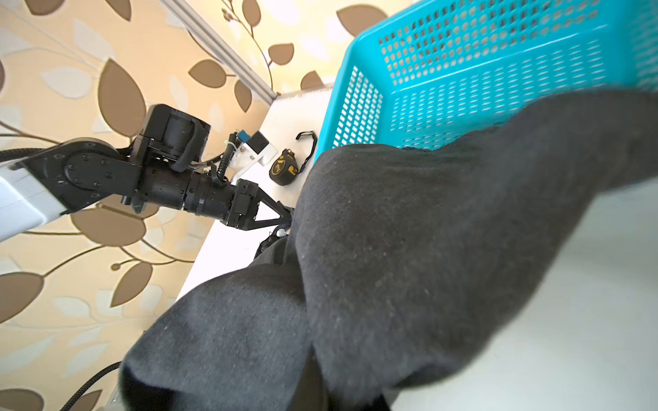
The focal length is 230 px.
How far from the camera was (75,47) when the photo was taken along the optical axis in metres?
0.467

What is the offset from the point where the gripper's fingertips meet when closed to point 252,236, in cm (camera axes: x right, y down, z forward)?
(-17.1, 2.1, 39.7)

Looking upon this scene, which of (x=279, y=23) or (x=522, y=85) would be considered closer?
(x=522, y=85)

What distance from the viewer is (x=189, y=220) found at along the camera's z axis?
666 millimetres

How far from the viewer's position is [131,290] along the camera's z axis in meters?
0.592

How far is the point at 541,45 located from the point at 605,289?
0.287 metres

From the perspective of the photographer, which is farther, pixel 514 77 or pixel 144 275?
pixel 144 275

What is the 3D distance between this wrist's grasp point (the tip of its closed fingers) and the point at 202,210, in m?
0.296

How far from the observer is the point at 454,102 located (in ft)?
1.130

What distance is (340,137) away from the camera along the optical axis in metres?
0.345

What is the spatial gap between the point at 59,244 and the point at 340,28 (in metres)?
0.722

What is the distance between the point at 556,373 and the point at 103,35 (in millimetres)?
876

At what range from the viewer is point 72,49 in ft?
1.523

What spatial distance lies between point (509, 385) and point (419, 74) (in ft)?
1.302

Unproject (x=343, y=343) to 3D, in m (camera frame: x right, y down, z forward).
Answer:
(0.003, 0.042, 0.072)

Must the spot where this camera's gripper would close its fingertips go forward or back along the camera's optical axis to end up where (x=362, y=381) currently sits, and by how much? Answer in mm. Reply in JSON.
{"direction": "back", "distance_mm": 32}

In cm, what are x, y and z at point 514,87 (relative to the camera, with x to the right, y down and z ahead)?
(23.7, -13.9, 30.2)

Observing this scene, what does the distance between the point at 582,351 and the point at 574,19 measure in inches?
13.40

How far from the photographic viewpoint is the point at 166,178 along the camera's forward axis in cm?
30.1

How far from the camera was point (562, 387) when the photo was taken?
0.184 m

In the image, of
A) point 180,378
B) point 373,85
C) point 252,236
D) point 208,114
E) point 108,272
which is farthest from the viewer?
point 208,114

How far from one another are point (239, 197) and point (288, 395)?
0.921 ft

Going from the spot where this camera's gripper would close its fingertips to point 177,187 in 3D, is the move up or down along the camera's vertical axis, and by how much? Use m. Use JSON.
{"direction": "up", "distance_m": 0.066}

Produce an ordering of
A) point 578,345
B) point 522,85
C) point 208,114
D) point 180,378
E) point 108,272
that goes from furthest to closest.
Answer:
point 208,114 → point 108,272 → point 522,85 → point 578,345 → point 180,378

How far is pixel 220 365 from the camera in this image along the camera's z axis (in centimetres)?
10.7

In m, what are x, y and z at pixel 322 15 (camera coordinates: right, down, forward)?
(-0.022, -0.334, 0.446)

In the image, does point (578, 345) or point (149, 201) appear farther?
point (149, 201)
